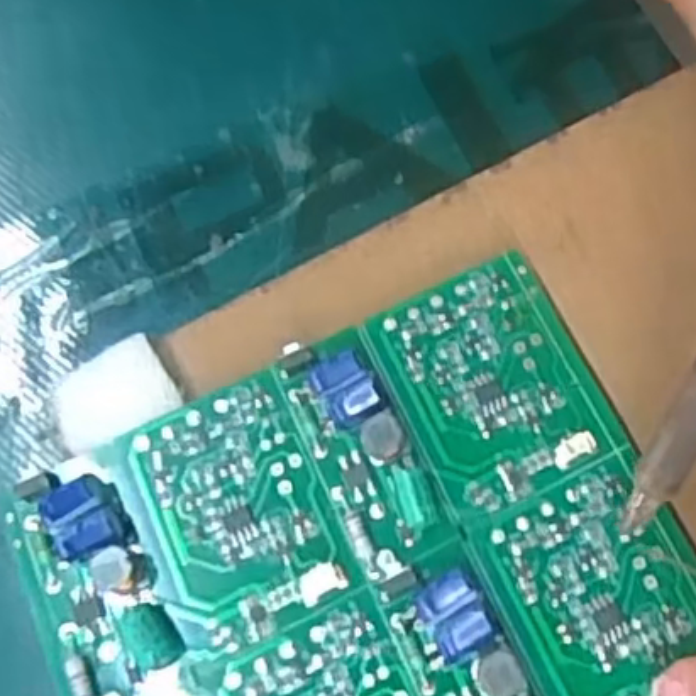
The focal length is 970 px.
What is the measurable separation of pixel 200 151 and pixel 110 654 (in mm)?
107

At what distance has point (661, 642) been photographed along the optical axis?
170mm

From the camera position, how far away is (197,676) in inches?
7.08

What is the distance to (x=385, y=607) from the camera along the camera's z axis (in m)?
0.18

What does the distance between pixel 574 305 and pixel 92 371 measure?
98 millimetres

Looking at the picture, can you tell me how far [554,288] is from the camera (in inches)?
8.05

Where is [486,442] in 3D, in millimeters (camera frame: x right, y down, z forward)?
(27, 18, 185)

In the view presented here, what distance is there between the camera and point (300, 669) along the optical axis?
177 mm

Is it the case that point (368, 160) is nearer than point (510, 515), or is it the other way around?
point (510, 515)

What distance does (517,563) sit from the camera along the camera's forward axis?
178 mm

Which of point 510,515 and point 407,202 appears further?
point 407,202

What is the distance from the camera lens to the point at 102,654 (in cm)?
18.3

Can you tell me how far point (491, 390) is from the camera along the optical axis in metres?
0.19

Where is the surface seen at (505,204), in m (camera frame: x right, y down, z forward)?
(0.035, -0.032, 0.211)

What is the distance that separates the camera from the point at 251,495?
0.19 metres

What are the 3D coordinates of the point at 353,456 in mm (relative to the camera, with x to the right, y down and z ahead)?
(2, 20, 188)

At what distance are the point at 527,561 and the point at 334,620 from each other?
35mm

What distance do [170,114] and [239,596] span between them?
4.43 inches

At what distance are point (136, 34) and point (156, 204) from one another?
1.93 inches
